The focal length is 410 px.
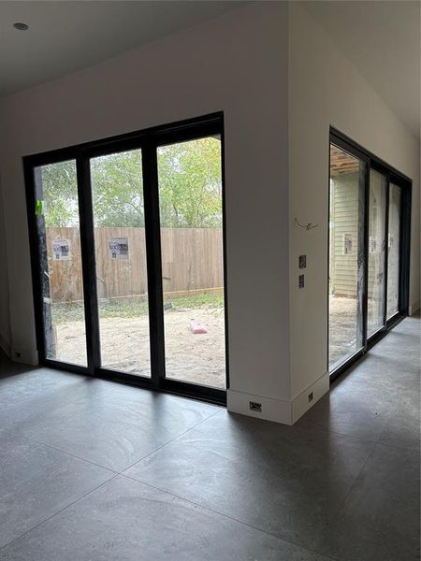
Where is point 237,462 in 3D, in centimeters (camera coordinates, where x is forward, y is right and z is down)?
(244, 16, 109)

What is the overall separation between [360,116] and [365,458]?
3.27 metres

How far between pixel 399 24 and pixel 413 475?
320cm

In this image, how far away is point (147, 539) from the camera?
1.82 metres

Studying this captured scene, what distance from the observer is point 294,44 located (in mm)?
2738

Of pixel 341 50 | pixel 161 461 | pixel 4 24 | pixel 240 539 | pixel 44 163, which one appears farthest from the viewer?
pixel 44 163

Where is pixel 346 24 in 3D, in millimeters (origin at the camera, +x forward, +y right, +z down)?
(3066, 1028, -1933)

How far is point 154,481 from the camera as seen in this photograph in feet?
7.41

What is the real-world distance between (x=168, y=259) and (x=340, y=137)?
1.89 m

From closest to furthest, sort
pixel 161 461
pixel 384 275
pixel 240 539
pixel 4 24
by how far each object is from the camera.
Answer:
pixel 240 539
pixel 161 461
pixel 4 24
pixel 384 275

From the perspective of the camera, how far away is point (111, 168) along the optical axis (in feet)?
12.4

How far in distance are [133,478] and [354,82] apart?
3.87m

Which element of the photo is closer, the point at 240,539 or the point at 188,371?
the point at 240,539

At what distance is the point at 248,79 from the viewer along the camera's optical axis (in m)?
2.83

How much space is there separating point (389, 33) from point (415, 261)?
4.61 meters

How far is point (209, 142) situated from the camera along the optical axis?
3.21 metres

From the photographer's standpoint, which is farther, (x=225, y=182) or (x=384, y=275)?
(x=384, y=275)

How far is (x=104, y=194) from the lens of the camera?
386cm

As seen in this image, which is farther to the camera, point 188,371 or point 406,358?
point 406,358

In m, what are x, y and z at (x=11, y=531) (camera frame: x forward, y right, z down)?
(1.91, -0.94, 1.18)

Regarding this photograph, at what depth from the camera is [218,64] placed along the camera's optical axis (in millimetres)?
2947

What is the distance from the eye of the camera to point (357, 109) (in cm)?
404

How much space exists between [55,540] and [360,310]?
12.1 feet
